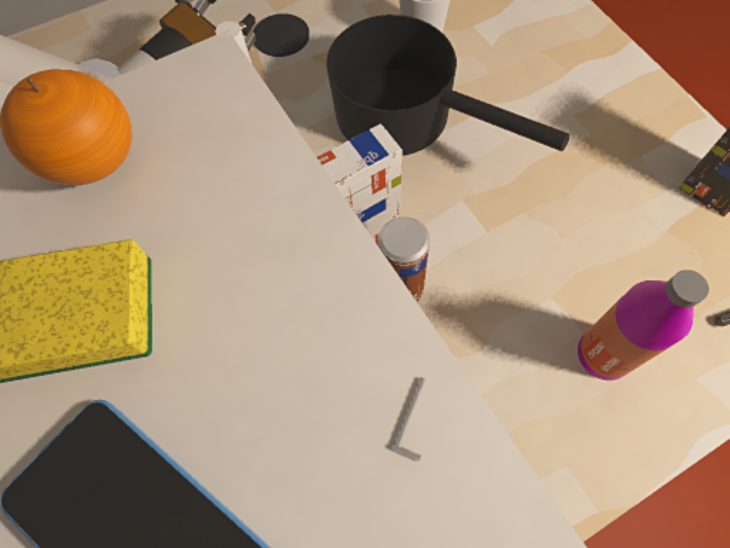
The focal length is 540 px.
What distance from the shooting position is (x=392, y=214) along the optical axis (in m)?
0.632

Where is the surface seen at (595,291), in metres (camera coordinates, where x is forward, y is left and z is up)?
(0.660, -0.287, -0.021)

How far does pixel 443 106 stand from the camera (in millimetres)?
707

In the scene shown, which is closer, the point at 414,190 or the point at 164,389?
the point at 164,389

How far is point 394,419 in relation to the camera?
31.9 cm

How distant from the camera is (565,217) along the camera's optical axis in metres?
0.705

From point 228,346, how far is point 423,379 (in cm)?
12.3

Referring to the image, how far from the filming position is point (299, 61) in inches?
33.04

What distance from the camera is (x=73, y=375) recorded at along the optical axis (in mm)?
341

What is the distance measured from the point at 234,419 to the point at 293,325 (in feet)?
0.216

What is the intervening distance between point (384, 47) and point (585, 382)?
53.5 centimetres

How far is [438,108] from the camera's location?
2.305ft

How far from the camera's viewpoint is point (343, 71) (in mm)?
780

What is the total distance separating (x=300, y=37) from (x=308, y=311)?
2.110ft

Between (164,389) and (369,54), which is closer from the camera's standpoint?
(164,389)

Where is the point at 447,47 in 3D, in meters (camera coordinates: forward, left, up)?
(0.722, -0.111, 0.304)
